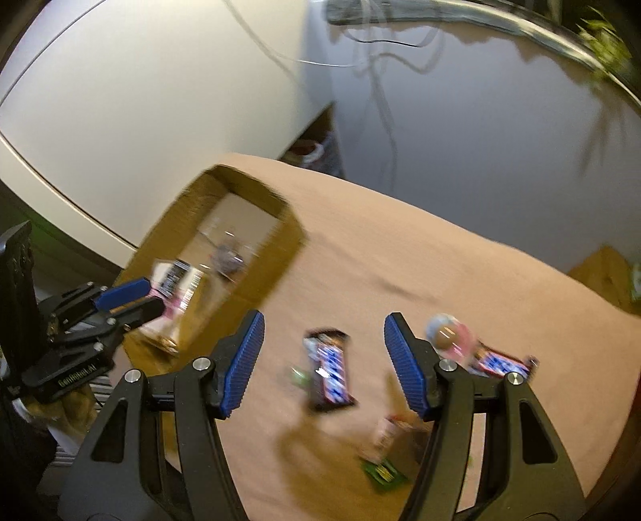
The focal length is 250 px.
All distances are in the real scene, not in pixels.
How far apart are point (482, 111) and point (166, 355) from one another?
2.423 ft

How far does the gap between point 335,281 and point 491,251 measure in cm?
18.2

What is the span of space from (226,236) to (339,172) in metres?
0.67

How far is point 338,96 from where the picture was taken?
23.99 inches

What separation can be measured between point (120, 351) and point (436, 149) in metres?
0.84

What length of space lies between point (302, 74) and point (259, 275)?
512 millimetres

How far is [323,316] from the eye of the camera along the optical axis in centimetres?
24.4

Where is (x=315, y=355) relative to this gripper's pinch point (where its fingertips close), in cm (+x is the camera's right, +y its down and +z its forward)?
(-0.6, 5.7, 8.6)

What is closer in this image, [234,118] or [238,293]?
[238,293]

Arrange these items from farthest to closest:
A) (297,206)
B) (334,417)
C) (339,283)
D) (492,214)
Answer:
(492,214)
(297,206)
(339,283)
(334,417)

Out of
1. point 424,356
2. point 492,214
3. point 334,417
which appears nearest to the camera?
point 424,356

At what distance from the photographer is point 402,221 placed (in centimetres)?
26.9

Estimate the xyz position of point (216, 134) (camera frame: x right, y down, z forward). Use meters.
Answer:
(-0.193, -0.219, 0.385)

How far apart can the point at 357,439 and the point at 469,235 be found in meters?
0.25

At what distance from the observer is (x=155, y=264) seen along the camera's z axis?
0.929ft

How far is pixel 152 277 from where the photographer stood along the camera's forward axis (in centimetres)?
27.4

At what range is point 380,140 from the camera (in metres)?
0.68

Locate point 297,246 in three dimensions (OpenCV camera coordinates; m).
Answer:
(-0.027, -0.008, 0.279)

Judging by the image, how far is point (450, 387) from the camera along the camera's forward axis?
0.203 feet

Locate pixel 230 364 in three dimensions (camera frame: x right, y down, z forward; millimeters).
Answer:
(-32, 39, 76)

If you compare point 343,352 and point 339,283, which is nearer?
point 343,352

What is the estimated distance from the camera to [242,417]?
0.694 ft

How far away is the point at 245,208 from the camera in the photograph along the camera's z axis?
327 mm

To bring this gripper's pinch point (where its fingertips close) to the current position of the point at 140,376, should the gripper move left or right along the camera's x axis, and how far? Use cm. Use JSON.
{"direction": "left", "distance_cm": 6.3}

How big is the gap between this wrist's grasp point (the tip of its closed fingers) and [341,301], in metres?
0.12

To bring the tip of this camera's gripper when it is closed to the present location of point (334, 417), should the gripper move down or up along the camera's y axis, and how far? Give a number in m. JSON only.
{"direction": "down", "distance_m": 0.119}

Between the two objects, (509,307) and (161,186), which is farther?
(161,186)
